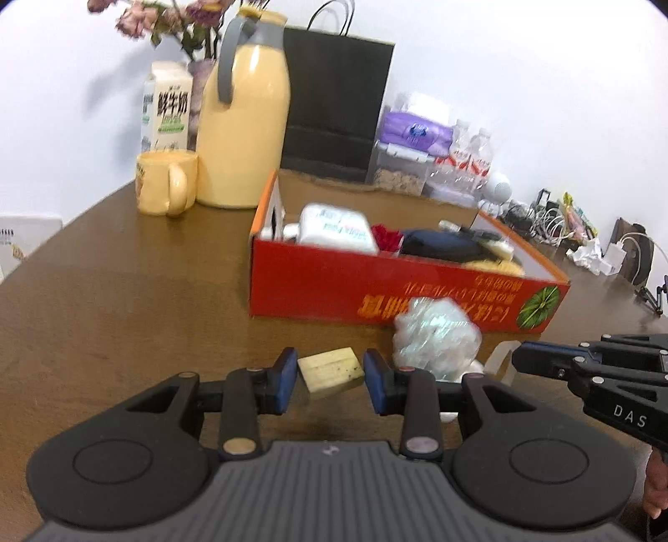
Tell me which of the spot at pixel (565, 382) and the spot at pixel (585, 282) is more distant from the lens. spot at pixel (585, 282)
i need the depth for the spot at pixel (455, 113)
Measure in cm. 62
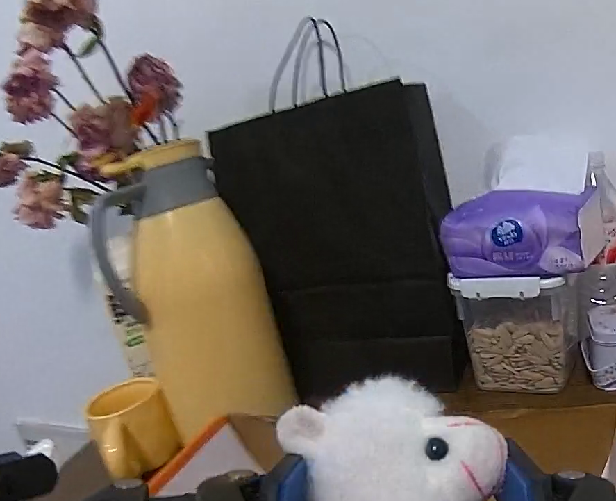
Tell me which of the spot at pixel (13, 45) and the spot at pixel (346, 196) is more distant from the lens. spot at pixel (13, 45)
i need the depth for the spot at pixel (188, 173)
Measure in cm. 49
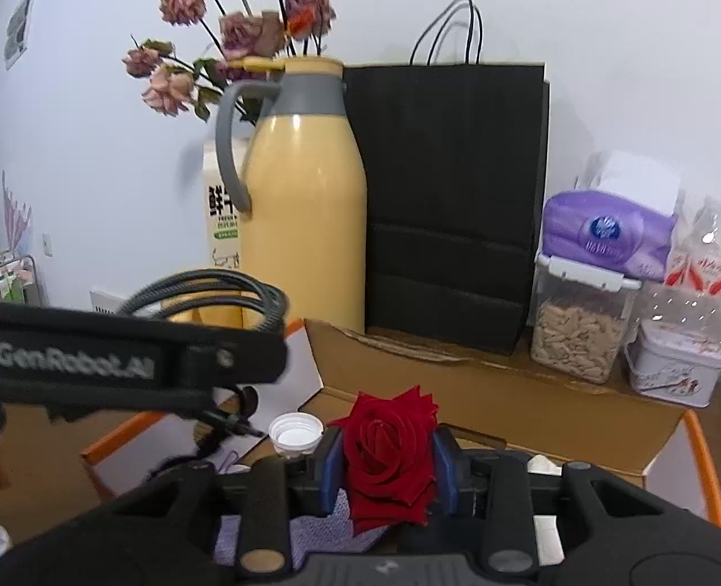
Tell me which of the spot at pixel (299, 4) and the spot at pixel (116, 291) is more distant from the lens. spot at pixel (116, 291)
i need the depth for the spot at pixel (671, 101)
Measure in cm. 38
